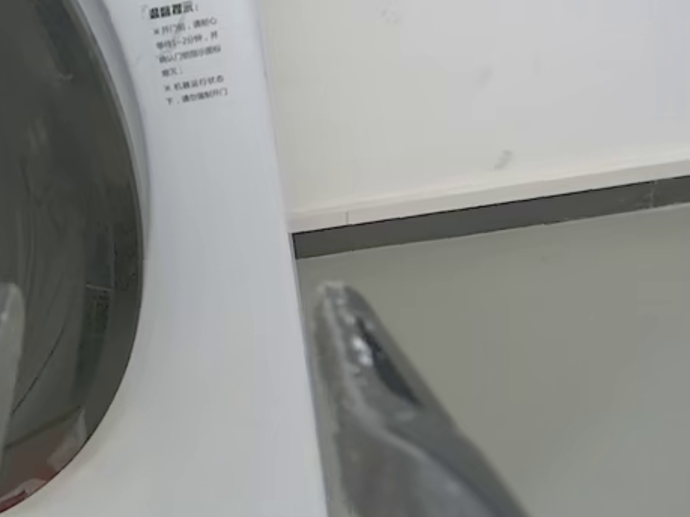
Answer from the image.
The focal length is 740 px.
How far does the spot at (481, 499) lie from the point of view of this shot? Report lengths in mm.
The depth is 78 mm.
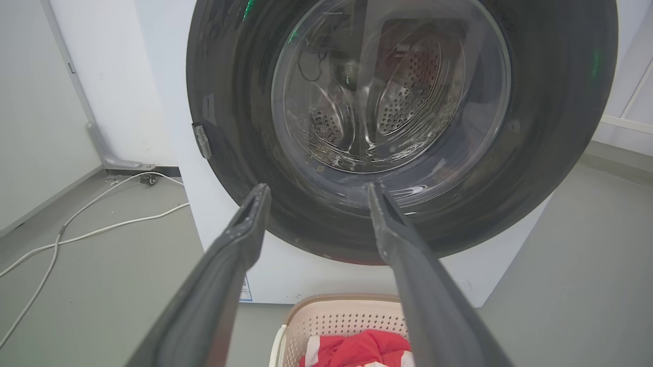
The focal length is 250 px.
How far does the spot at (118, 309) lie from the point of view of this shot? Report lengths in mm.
The depth is 588 mm.
